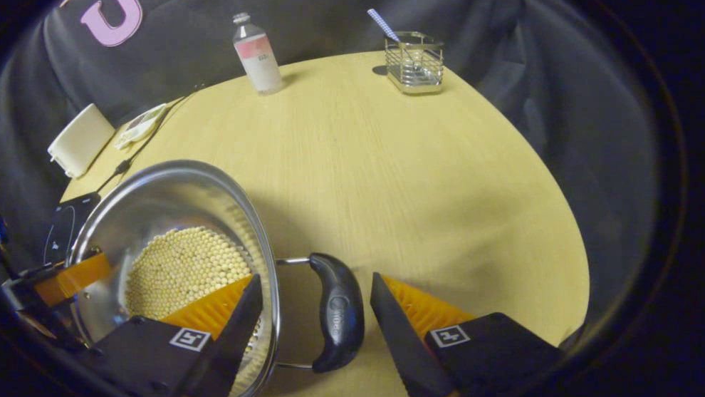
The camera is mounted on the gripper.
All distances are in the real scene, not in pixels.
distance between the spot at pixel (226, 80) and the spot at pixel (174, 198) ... 49 centimeters
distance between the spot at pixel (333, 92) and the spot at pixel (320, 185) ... 22 centimeters
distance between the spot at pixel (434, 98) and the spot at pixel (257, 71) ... 31 centimeters
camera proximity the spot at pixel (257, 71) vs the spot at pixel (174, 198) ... The spot at pixel (174, 198)
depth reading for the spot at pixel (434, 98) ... 32 centimeters
